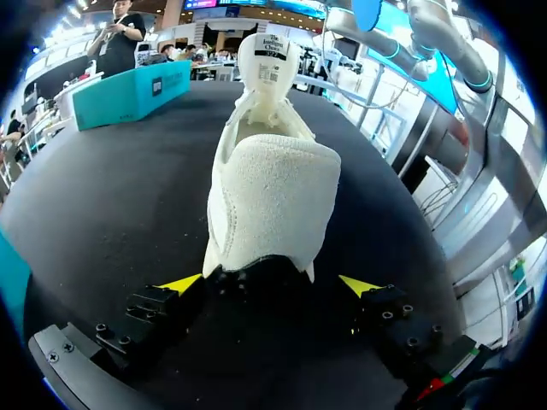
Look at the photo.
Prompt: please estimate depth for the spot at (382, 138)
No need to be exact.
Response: 106 inches.

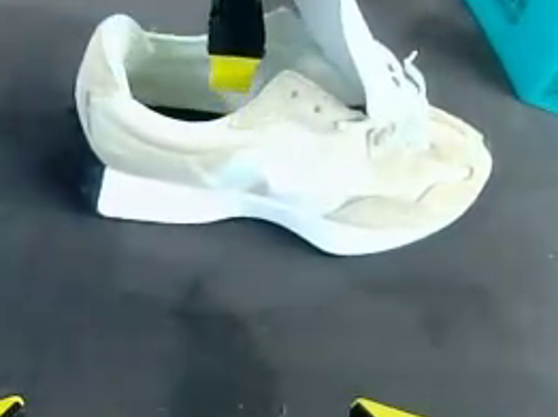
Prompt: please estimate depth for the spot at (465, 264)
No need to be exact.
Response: 13 inches.

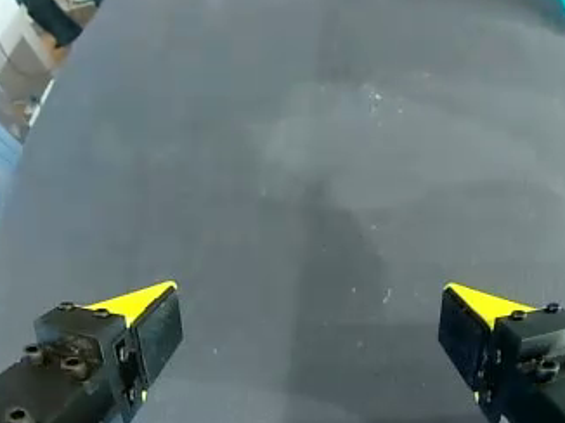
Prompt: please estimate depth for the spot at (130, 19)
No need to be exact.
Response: 14 inches.

